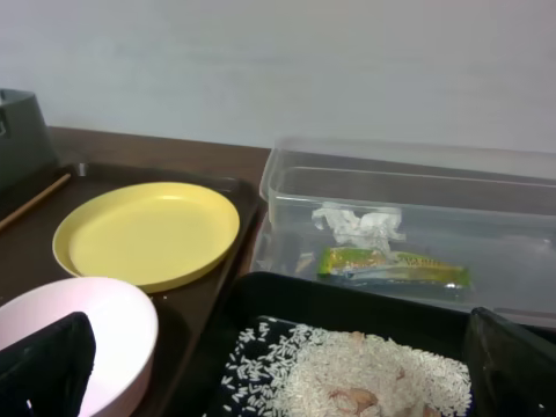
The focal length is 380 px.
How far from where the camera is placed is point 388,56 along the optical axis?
51.2 cm

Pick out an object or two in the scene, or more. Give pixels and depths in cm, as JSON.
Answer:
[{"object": "plate", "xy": [148, 235], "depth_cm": 40.0}]

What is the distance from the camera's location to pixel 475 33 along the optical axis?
47.8 centimetres

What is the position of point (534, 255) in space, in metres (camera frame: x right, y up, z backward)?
(0.267, -0.049, -0.394)

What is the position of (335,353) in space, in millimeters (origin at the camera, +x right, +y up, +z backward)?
(42, -107, -278)

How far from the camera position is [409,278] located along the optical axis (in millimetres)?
345

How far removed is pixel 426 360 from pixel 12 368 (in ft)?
0.896

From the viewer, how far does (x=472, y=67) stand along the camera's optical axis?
0.498 meters

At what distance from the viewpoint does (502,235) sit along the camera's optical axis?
419mm

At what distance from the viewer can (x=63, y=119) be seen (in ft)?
2.213

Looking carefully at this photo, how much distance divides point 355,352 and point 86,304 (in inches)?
7.91

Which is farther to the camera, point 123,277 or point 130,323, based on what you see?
point 123,277

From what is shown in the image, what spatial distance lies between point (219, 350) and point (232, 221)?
162mm

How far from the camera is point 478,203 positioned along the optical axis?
409 millimetres

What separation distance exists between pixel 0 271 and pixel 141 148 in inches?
12.02

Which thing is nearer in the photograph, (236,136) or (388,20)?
(388,20)

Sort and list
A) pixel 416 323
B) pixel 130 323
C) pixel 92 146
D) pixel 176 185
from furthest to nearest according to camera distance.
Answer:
pixel 92 146 > pixel 176 185 > pixel 416 323 > pixel 130 323

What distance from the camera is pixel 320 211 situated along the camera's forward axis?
365mm
